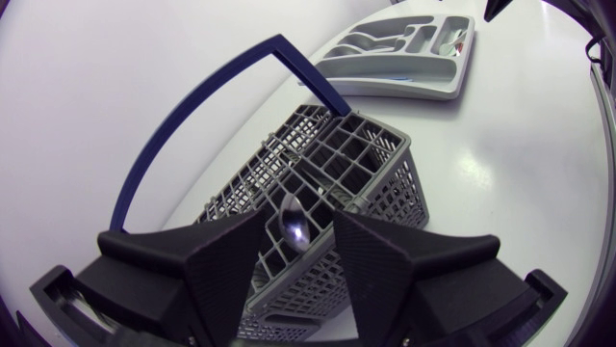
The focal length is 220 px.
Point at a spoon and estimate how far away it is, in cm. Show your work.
Location: (292, 217)
Edges: (280, 228), (306, 219)
Apparent span = sqrt((306 - 280)^2 + (228 - 219)^2) = 28 px
Actual span ≈ 1.4 cm
Depth = focal length * actual span / apparent span = 220 * 1.4 / 28 = 11.0 cm
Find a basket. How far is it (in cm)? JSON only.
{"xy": [334, 160], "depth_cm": 15.4}
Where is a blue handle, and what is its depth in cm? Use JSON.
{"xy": [276, 46], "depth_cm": 13.5}
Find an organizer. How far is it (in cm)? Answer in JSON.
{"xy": [386, 62], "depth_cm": 36.0}
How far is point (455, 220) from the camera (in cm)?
16.8
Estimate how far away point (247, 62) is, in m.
0.143
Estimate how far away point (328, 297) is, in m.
0.156
